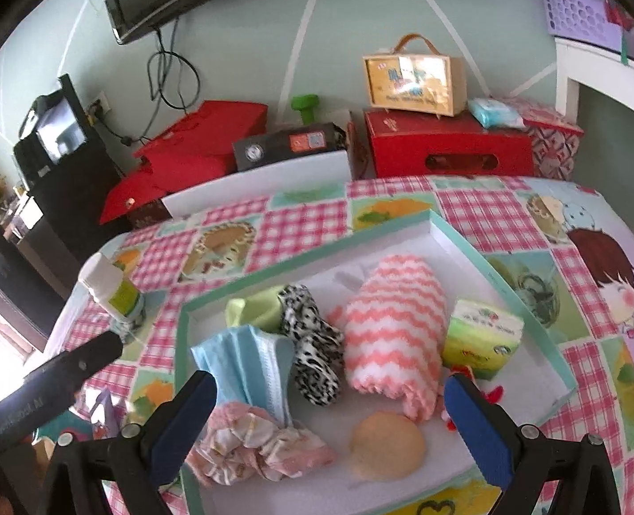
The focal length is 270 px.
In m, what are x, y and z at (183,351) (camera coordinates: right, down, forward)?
(-0.132, 0.088, 0.233)

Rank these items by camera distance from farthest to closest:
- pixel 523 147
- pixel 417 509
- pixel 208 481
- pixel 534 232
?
pixel 523 147, pixel 534 232, pixel 208 481, pixel 417 509

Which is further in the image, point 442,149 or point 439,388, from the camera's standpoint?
point 442,149

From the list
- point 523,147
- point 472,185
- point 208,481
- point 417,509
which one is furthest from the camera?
point 523,147

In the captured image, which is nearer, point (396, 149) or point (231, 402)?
point (231, 402)

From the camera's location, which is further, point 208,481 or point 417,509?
point 208,481

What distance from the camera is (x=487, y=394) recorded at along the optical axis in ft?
0.51

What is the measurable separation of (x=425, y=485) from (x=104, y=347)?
22.5cm

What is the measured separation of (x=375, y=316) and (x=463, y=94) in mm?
570

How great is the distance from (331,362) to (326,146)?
38.2 cm

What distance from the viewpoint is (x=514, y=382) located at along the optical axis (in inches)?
6.06

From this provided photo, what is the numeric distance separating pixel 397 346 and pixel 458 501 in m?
0.12

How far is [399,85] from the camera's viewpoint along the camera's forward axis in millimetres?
490

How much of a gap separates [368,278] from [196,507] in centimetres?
25.9

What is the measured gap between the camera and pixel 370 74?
1.678ft

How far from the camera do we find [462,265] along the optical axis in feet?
0.81

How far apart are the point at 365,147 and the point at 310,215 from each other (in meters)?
0.34

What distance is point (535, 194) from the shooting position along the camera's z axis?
31.0cm

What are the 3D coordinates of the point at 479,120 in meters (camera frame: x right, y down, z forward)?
(0.329, -0.300, 0.446)

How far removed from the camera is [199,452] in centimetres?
13.8

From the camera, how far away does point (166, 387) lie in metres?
0.23

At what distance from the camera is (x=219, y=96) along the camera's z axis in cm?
64.6

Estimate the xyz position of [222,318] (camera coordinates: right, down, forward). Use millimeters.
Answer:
(-102, 63, 276)
